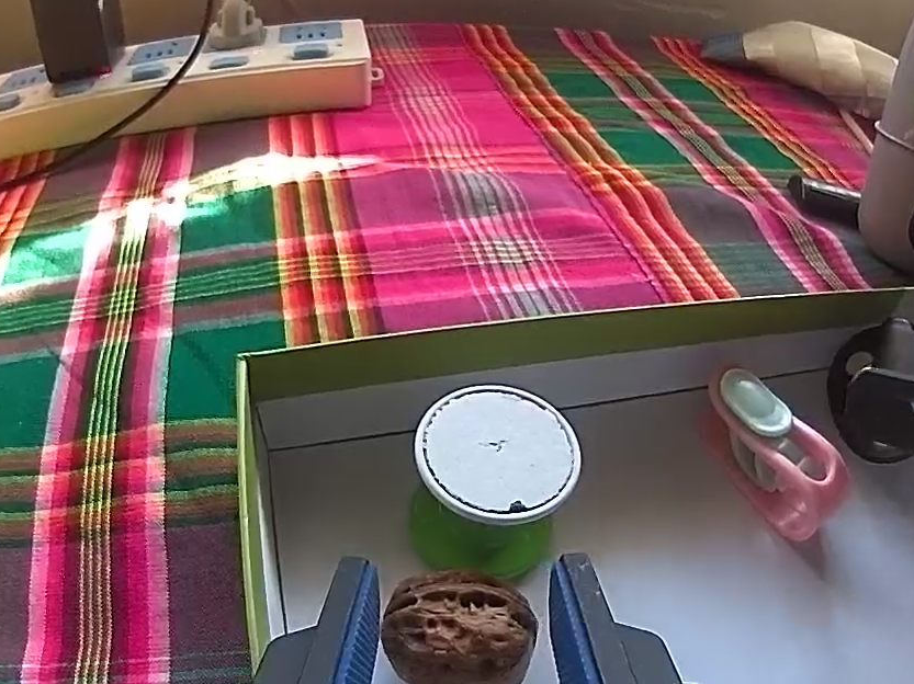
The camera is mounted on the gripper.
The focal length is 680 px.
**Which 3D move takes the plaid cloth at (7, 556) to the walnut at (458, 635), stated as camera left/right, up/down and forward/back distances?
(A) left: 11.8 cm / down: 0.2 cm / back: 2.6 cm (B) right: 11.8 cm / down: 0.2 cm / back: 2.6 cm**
(B)

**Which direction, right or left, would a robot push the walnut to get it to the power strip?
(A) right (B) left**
(B)

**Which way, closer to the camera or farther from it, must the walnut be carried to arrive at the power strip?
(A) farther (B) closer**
(A)

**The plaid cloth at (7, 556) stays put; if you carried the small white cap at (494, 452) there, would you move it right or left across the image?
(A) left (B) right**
(A)

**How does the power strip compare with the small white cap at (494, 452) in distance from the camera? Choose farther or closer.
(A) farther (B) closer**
(A)

